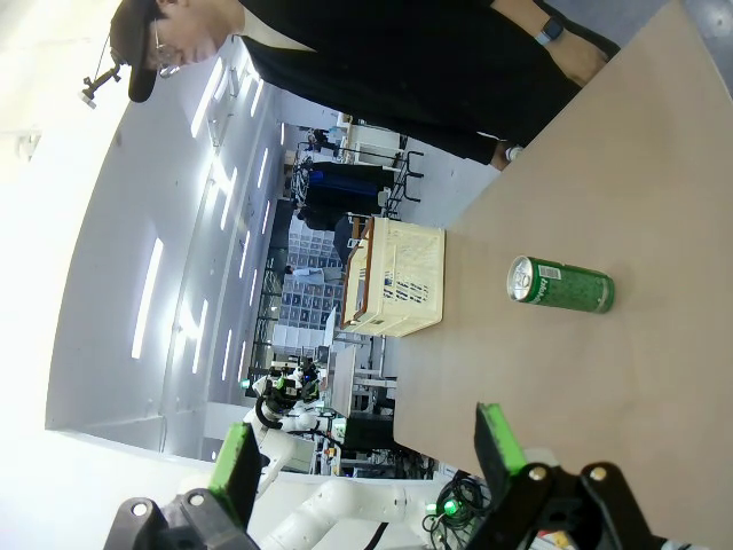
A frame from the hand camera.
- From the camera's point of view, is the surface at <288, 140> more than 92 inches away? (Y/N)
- Y
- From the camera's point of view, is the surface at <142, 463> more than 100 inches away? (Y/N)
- N
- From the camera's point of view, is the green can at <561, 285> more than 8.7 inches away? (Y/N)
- Y
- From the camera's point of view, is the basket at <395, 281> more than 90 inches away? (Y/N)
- N
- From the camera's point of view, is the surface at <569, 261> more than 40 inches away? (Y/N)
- N
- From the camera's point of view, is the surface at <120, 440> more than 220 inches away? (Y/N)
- N
